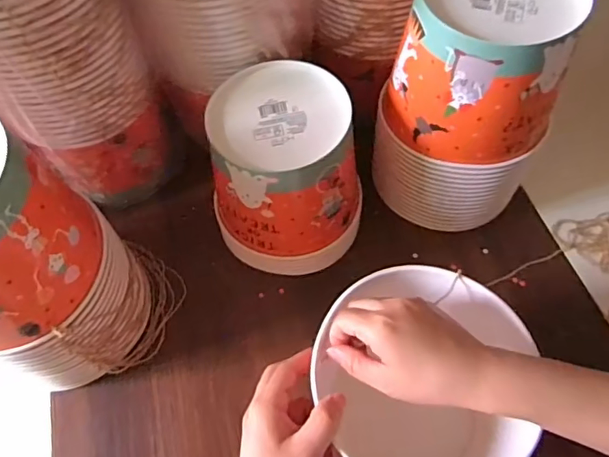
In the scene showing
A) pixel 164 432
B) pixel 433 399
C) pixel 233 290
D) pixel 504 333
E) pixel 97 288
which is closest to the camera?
pixel 433 399

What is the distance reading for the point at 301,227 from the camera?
0.487 m

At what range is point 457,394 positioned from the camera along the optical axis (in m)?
0.333

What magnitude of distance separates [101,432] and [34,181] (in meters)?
0.269

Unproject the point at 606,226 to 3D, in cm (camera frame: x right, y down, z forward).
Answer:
(33.9, -0.3, 57.8)

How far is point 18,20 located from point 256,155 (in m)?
0.209

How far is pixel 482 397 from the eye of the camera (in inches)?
13.00

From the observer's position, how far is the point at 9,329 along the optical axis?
373mm

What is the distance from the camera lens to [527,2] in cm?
40.5

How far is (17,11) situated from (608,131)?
80.2 cm

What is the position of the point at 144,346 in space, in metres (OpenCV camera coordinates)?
(-0.169, 0.123, 0.522)

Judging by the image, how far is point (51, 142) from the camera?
1.517ft

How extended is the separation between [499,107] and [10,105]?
1.390 ft

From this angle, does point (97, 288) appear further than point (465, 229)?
No

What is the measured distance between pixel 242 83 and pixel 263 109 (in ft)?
0.117

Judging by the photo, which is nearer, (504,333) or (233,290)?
(504,333)

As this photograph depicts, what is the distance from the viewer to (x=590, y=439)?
0.322 m

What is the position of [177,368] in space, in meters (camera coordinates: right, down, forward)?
(-0.131, 0.144, 0.514)

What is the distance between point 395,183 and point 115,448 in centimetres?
39.5

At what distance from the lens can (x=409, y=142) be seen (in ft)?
1.595

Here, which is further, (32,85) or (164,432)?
(164,432)

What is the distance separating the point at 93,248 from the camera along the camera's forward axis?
0.419 metres

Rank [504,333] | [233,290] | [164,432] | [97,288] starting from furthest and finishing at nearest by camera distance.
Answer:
1. [233,290]
2. [164,432]
3. [97,288]
4. [504,333]
